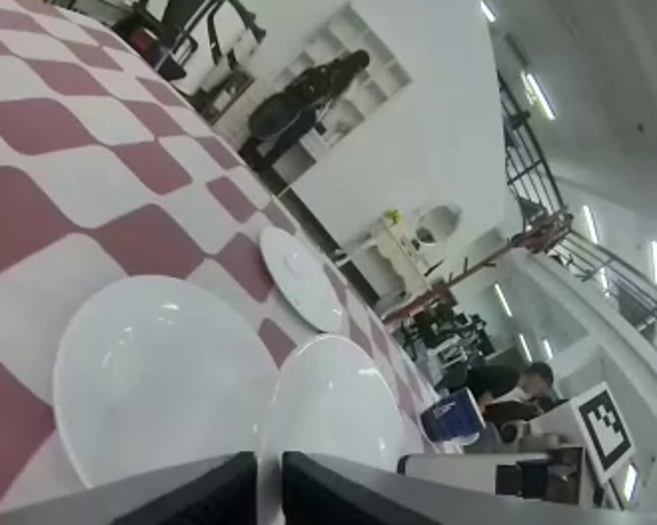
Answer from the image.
Between the surface at (290,46) and the surface at (218,290), the nearer to the camera turns out to be the surface at (218,290).
Comparing the surface at (40,380) and the surface at (418,342), the smaller distance from the camera belongs to the surface at (40,380).
From the lens, the surface at (2,458) is about 5.4cm away.
The distance from the camera to the surface at (146,174) comes out to 23.7cm.
The Euclidean distance from the surface at (218,290) to the surface at (2,458) measures 18.3cm.
